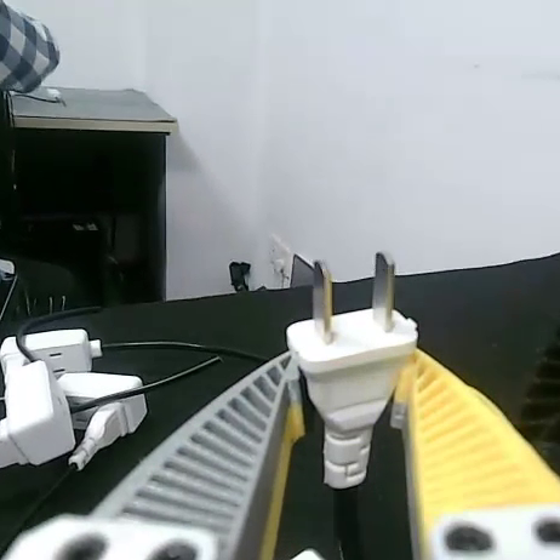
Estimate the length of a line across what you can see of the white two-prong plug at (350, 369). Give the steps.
True span ≈ 2.3 cm
Edges: (306, 382), (412, 353)
Span in pixels = sqrt((412 - 306)^2 + (382 - 353)^2) = 110 px
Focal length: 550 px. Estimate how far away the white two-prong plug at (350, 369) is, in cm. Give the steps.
Depth = focal length * true span / span in pixels = 550 * 2.3 / 110 = 11.5 cm
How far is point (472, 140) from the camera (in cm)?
80.0
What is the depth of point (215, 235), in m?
1.626
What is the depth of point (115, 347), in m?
0.343
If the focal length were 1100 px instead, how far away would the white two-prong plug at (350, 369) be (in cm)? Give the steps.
Depth = focal length * true span / span in pixels = 1100 * 2.3 / 110 = 23.0 cm
